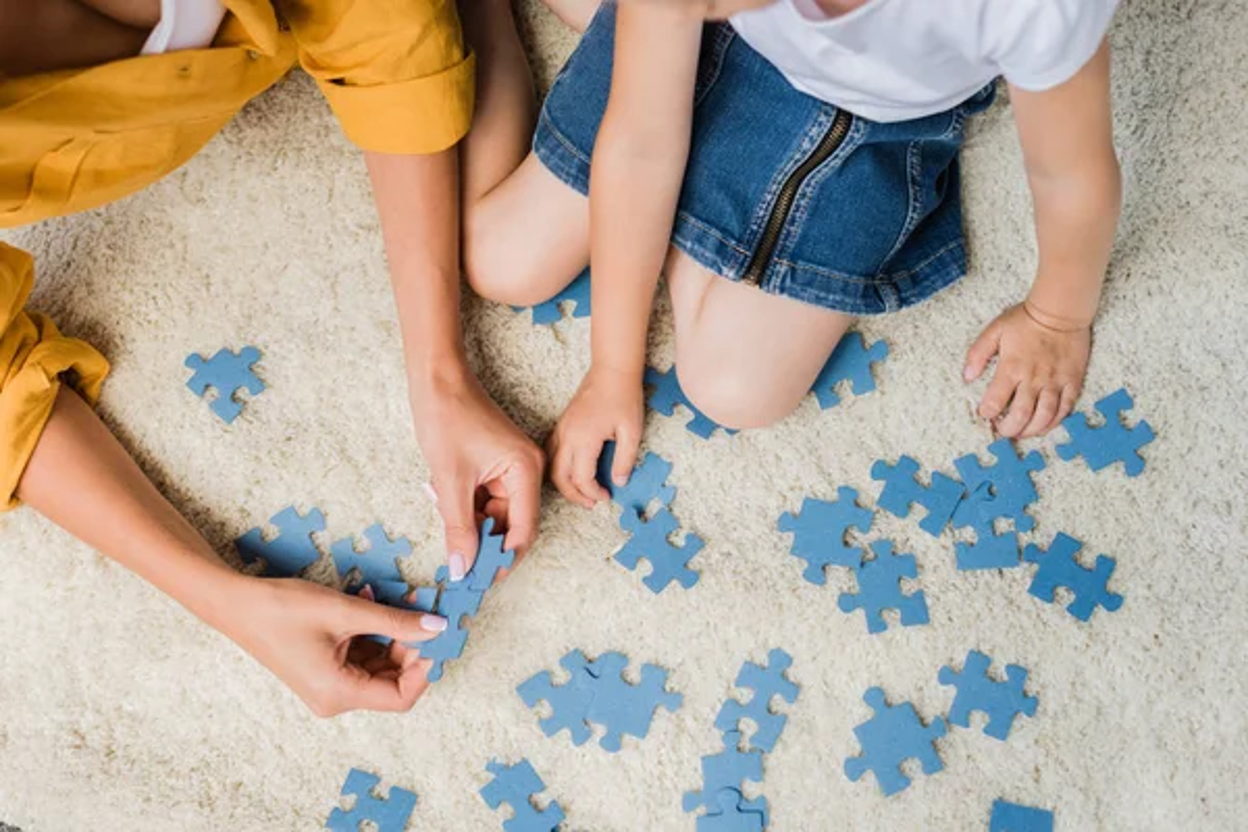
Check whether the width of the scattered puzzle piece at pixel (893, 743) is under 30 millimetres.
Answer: no
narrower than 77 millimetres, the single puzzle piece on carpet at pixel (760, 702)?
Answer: yes
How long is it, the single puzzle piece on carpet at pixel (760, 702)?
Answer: about 65 millimetres
